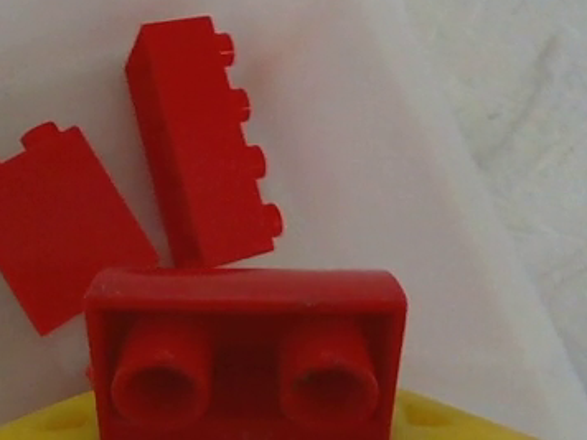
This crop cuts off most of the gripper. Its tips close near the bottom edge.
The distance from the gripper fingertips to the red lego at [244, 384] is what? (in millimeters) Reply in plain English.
Straight-line range from the fingertips to the red lego at [244, 384]: 28 mm.
